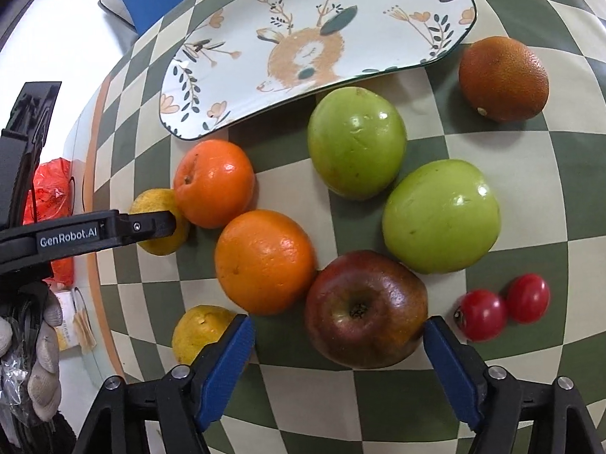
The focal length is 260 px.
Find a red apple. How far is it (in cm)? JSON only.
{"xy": [366, 306], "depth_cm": 11.9}
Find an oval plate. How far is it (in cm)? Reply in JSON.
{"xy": [329, 24], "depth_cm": 14.9}
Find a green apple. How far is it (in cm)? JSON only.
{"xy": [442, 214], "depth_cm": 10.4}
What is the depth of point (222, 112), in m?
0.176
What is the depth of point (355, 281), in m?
0.122
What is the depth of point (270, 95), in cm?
16.2
